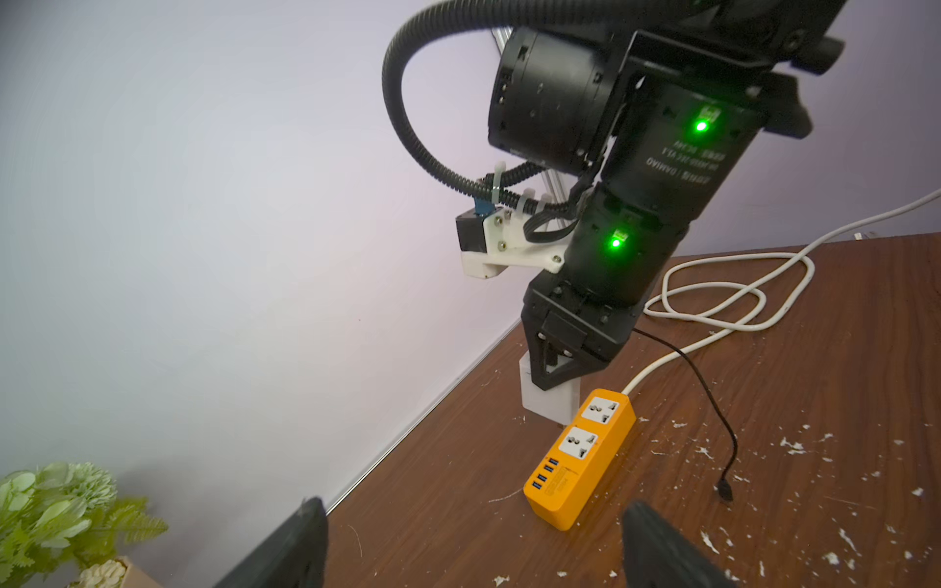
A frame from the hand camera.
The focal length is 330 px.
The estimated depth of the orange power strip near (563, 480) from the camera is 13.3 inches.
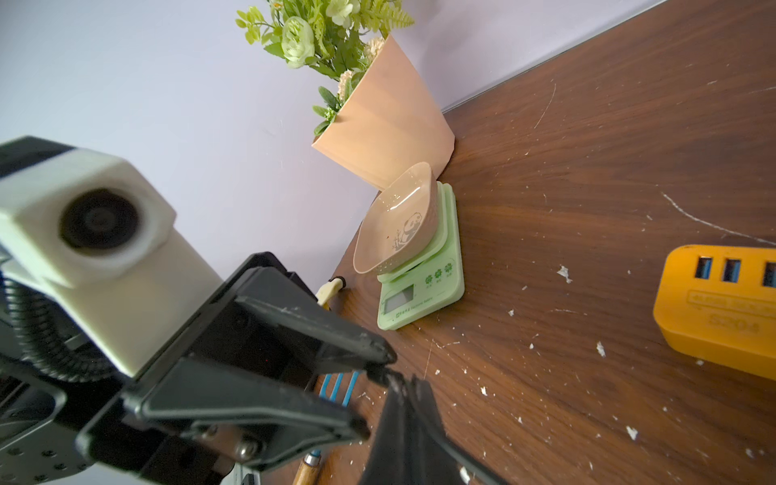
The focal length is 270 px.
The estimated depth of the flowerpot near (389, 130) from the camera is 15.5 inches.
